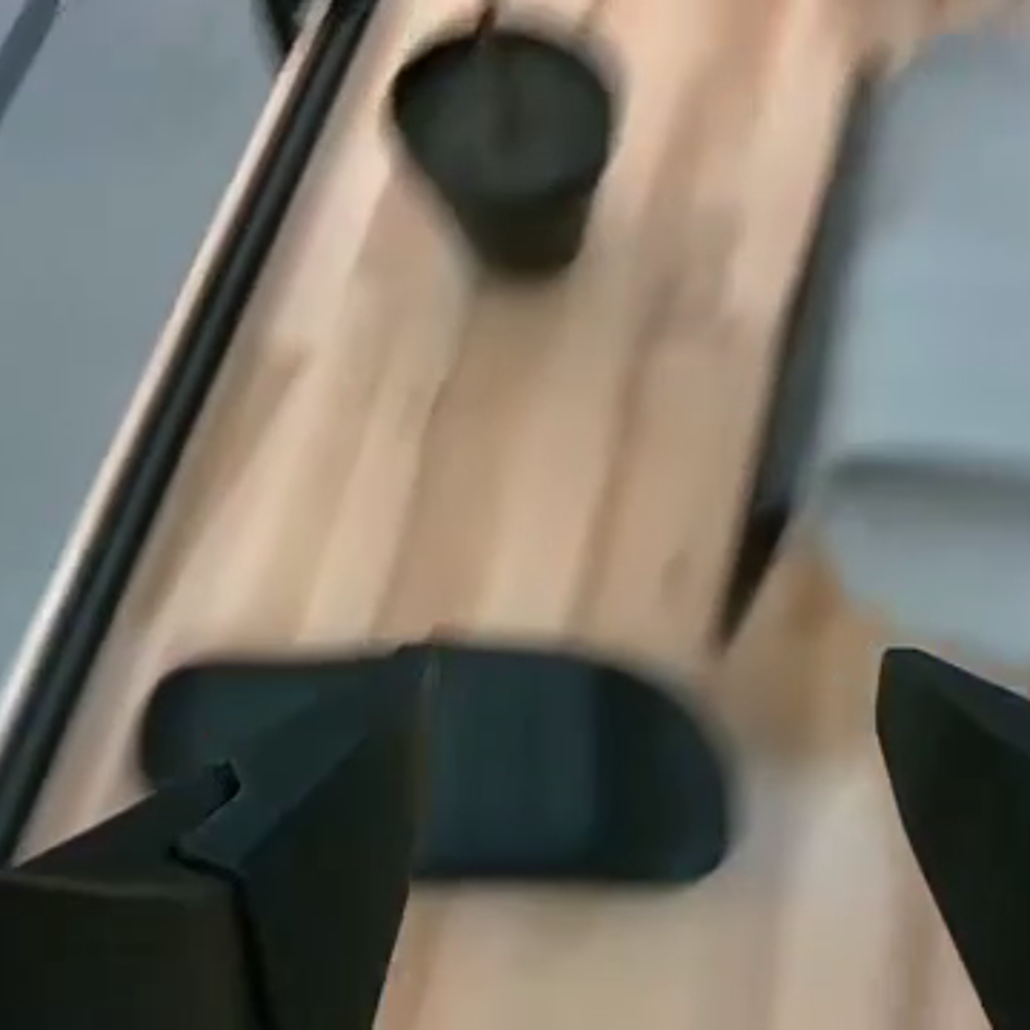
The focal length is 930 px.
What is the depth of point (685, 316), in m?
0.538
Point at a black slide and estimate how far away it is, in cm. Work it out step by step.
Pixel: (573, 762)
Endpoints: (433, 876), (437, 642)
Apparent size = sqrt((437 - 433)^2 + (876 - 642)^2) = 234 px
Real size ≈ 10.0 cm
Depth = focal length * real size / apparent size = 930 * 10.0 / 234 = 39.7 cm
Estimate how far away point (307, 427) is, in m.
0.520
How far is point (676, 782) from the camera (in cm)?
41.0
